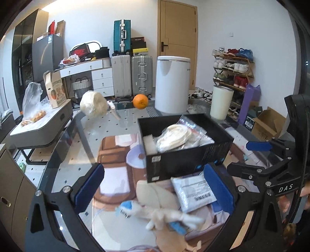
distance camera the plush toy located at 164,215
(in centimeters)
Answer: Around 12.3 centimeters.
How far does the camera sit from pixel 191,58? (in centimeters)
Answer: About 220.4 centimeters from the camera.
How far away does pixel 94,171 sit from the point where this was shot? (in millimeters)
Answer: It's 86 millimeters away.
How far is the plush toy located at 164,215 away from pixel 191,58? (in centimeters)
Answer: It's about 278.8 centimeters.
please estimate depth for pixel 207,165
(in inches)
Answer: 4.0 inches from the camera.
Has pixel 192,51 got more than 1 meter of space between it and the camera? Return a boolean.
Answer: True
